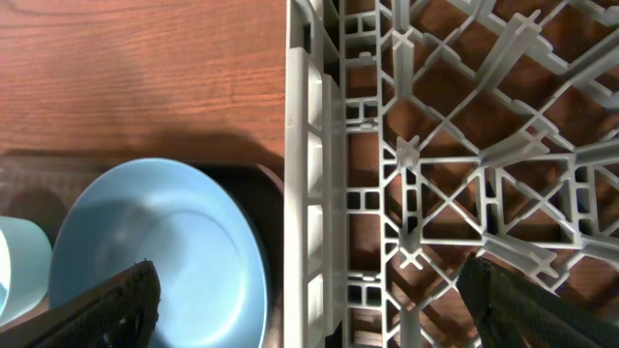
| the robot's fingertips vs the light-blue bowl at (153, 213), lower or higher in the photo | lower |
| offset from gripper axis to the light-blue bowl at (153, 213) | left by 14cm, then down by 8cm |
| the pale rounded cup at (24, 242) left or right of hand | left |
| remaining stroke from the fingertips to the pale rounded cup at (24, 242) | 17cm |
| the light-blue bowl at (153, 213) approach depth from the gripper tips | 17cm |
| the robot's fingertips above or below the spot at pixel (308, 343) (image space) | above |
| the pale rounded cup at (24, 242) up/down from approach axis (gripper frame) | down by 11cm |
